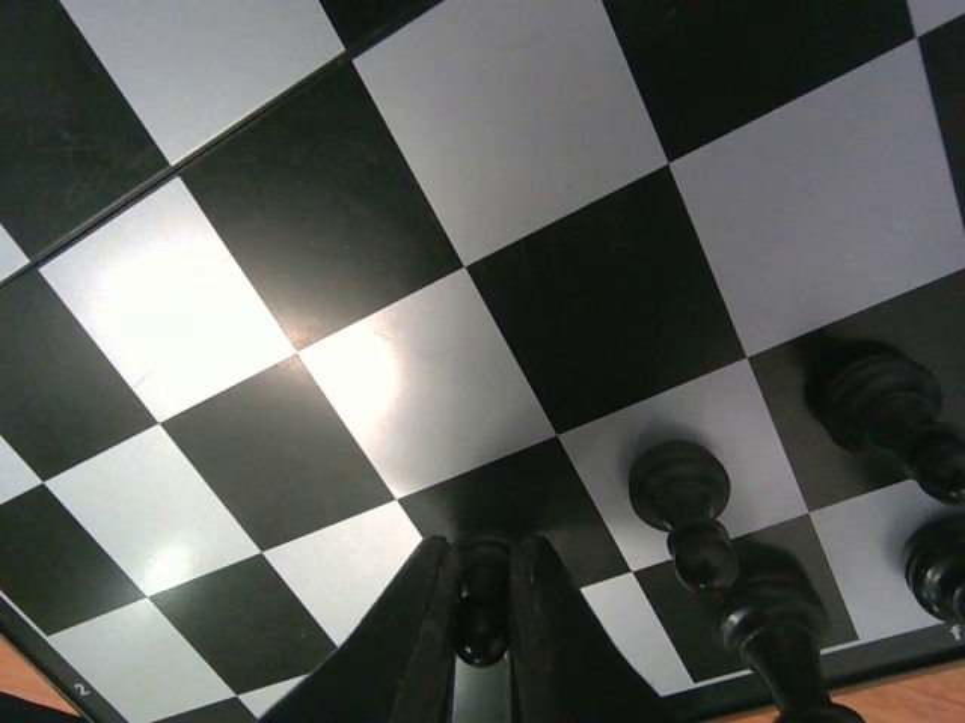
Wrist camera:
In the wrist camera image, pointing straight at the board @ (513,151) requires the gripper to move up.
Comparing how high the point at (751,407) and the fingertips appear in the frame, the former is higher.
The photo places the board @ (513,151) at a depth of 8.1cm.
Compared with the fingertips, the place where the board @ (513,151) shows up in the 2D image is higher.
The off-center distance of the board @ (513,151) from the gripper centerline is 0.3cm to the right.
